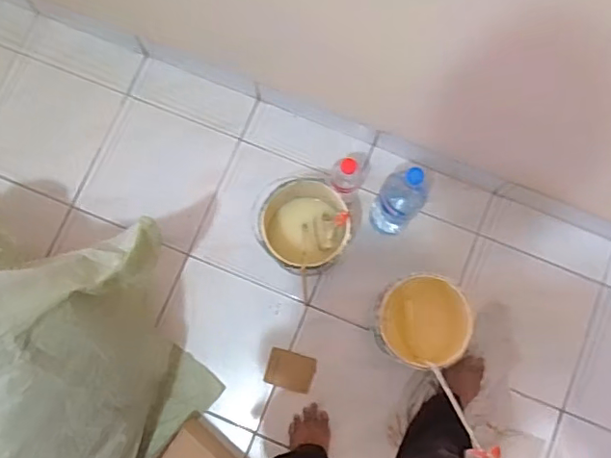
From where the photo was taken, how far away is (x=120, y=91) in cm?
145.4

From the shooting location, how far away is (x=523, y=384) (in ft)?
4.18

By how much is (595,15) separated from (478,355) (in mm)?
815

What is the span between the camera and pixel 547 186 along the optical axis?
133.0 centimetres

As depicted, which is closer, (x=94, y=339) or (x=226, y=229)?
(x=94, y=339)

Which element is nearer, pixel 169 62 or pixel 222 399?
pixel 222 399

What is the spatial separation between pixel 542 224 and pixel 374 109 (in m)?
0.51

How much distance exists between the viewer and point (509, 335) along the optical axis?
1.28 m

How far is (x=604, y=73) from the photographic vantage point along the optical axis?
1251mm

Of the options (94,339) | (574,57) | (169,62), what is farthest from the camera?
(169,62)

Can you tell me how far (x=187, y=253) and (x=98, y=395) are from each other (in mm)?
524

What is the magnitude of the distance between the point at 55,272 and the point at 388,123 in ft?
2.85

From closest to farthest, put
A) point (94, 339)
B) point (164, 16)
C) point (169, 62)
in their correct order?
point (94, 339) → point (169, 62) → point (164, 16)

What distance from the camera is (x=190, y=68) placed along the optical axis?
144.2 cm

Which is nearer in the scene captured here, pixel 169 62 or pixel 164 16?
pixel 169 62

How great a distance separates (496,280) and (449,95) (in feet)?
1.51

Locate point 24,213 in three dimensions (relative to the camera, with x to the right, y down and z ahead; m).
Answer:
(-0.714, -0.040, 1.369)

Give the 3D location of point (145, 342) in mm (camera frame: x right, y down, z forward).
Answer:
(-303, 214, 1017)

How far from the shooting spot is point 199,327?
1.31 meters

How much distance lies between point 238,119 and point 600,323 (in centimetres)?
103.9

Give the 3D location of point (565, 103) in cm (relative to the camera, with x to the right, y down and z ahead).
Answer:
(61.6, -29.8, 127.7)

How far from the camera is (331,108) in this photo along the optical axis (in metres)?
1.36

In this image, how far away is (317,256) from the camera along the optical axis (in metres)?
1.28
